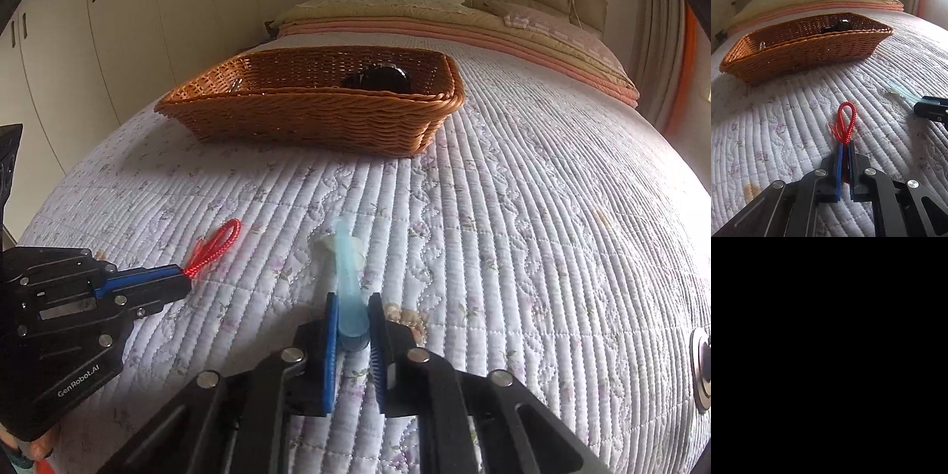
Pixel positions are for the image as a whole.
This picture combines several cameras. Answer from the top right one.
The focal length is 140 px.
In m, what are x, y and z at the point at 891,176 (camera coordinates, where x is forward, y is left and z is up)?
(0.103, -0.052, -0.052)

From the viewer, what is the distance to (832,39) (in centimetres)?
15.7

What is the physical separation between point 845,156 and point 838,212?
0.158 ft

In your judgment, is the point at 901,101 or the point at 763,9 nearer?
the point at 901,101

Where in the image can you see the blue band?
(901, 93)

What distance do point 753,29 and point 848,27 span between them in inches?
29.12

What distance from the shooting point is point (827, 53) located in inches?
7.42

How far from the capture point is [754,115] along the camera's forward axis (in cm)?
15.9

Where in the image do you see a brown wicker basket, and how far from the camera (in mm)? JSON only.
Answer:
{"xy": [810, 39], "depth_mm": 147}

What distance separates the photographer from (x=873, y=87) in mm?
173

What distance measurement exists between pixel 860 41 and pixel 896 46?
153 millimetres

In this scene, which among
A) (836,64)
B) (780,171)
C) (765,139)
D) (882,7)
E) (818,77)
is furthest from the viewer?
(882,7)

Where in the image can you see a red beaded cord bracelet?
(846,118)

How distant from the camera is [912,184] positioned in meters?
0.060

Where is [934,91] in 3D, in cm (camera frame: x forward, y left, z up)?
(16.2, -16.1, 4.0)

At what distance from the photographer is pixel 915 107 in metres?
0.136

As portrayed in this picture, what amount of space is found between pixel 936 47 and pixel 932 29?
0.475 m

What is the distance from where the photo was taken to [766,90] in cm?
18.6

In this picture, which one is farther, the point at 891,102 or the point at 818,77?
the point at 818,77

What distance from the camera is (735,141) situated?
0.136 meters

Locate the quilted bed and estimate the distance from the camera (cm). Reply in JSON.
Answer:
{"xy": [768, 125], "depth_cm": 14.9}
